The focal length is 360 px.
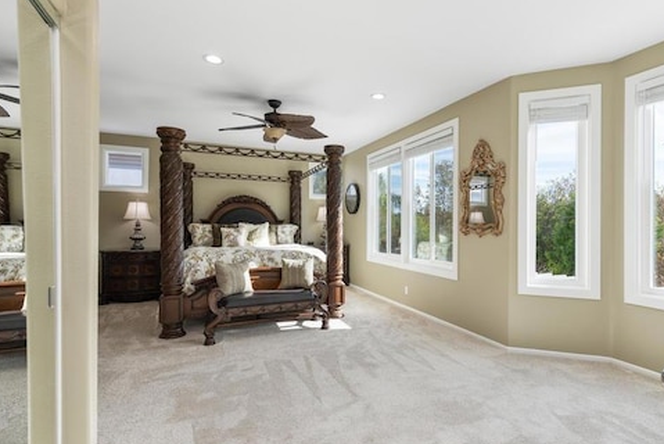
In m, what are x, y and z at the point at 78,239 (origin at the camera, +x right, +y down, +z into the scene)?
(-1.01, 0.07, 1.58)

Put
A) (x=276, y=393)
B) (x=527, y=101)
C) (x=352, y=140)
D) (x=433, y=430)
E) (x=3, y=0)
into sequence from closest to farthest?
(x=3, y=0) → (x=433, y=430) → (x=276, y=393) → (x=527, y=101) → (x=352, y=140)

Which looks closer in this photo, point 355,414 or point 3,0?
point 3,0

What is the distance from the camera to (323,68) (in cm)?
348

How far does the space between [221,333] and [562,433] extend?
3.41m

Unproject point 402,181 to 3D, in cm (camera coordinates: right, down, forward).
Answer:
(109, -61, 540)

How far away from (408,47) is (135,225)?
5462mm

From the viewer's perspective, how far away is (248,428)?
227cm

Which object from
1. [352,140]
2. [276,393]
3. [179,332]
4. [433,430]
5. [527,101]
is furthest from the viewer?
[352,140]

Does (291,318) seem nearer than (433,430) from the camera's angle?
No

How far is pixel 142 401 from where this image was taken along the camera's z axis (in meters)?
2.66

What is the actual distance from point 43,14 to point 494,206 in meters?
3.51

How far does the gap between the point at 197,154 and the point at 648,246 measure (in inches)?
260

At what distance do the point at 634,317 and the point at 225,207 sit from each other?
20.0 ft

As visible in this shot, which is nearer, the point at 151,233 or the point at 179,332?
the point at 179,332

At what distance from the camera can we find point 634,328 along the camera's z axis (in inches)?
113

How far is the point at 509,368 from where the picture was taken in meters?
2.98

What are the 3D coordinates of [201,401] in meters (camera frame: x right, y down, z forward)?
(-0.89, 1.25, 2.63)

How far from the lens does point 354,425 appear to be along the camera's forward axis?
2.24m

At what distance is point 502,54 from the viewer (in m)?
3.00

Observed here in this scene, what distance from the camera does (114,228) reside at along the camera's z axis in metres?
6.45

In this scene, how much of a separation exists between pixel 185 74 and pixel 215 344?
271cm

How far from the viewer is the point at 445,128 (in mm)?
4398
